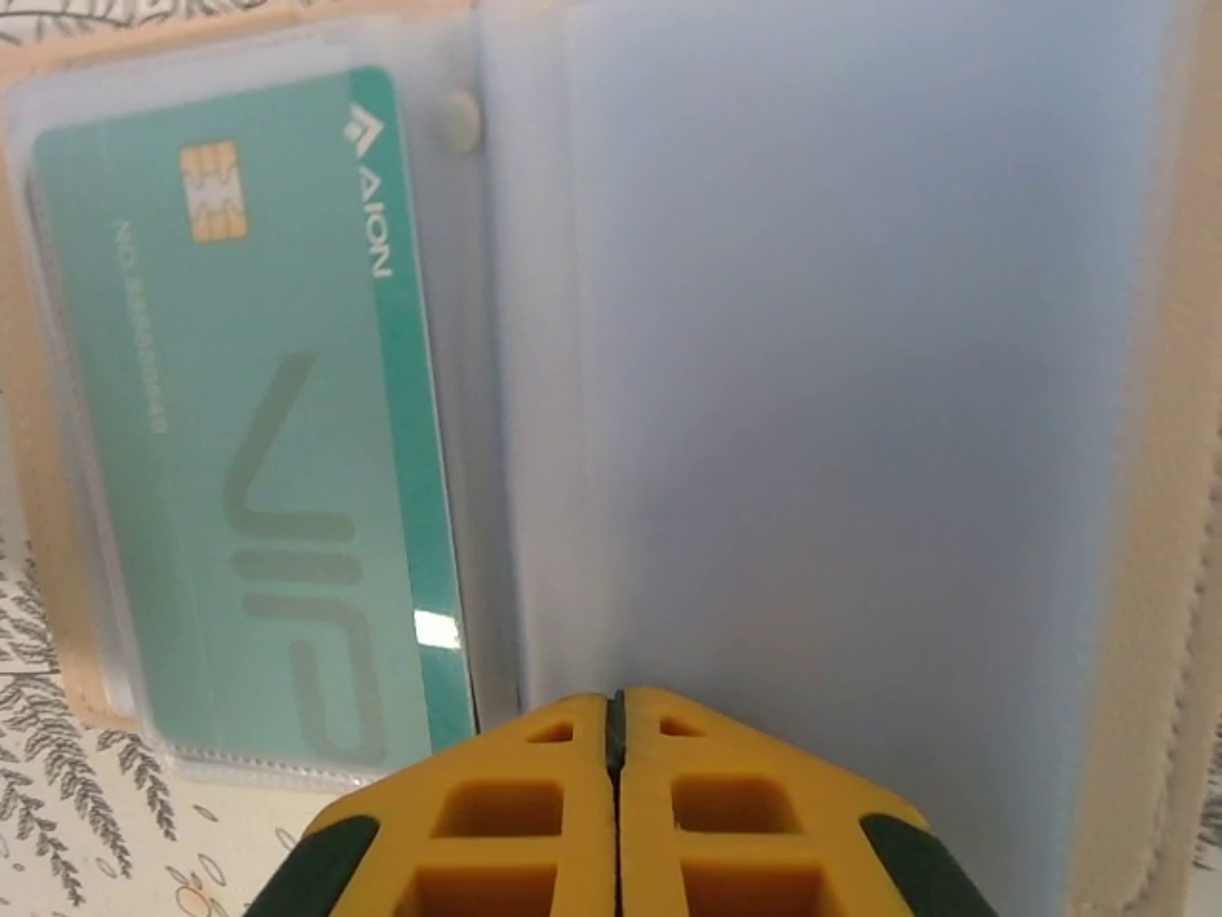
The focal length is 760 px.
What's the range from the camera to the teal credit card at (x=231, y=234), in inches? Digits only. 3.8
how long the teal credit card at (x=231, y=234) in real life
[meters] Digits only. 0.097
